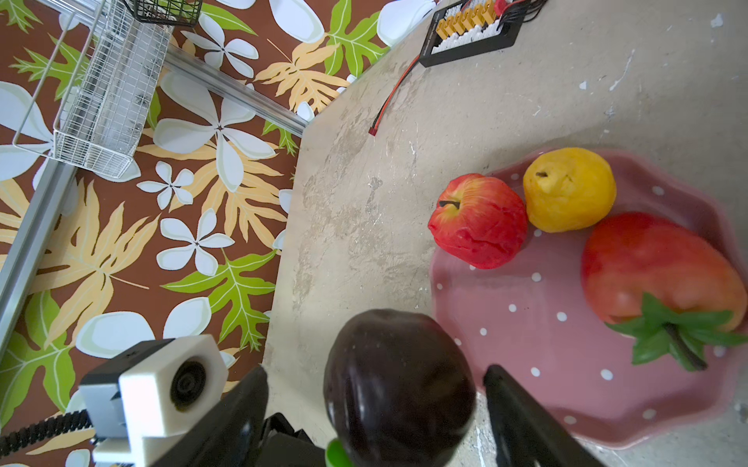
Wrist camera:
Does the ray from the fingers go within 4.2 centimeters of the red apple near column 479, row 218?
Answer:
nope
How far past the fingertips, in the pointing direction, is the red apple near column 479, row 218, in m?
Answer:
0.114 meters
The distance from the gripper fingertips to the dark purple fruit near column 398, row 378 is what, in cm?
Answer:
1.3 centimeters
